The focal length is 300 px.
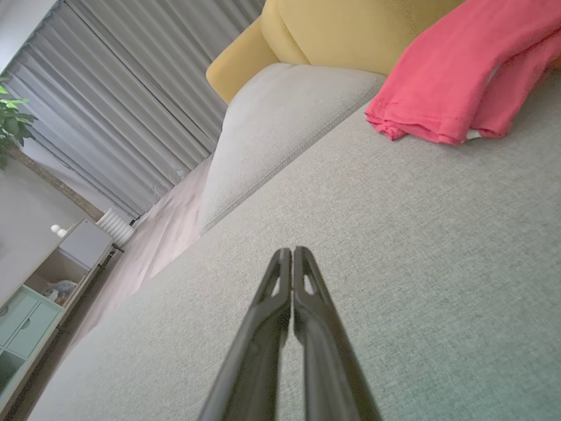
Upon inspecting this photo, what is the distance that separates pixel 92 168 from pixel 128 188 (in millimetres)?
445

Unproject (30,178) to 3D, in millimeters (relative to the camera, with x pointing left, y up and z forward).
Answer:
(2492, 319, 3051)

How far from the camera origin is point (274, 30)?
1.750m

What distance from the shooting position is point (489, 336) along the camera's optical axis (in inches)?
5.33

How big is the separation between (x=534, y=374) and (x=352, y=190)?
0.614 feet

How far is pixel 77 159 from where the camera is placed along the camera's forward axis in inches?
142.46

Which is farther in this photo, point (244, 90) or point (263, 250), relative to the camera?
point (244, 90)

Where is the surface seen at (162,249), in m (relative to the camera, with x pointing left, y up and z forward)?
(0.835, -0.278, 2.149)

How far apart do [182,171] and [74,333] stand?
2.176 meters

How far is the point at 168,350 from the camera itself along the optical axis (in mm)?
293

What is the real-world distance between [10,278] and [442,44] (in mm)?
3075

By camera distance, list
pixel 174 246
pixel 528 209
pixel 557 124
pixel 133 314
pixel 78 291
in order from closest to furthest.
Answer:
pixel 528 209
pixel 557 124
pixel 133 314
pixel 174 246
pixel 78 291

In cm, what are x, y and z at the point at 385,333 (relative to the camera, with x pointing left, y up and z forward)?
(-6.0, -7.1, 16.6)

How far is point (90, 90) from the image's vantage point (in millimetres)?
3358

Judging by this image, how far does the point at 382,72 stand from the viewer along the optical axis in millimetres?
689

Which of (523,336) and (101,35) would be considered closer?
(523,336)

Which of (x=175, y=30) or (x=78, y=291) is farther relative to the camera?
(x=175, y=30)

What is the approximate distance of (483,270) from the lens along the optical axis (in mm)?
156

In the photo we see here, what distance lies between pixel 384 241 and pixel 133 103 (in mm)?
3853

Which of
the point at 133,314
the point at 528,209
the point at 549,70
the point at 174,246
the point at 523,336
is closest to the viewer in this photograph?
the point at 523,336

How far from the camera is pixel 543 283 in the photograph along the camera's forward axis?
13.6 cm

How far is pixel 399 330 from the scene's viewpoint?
6.41 inches

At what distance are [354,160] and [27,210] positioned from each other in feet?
11.325
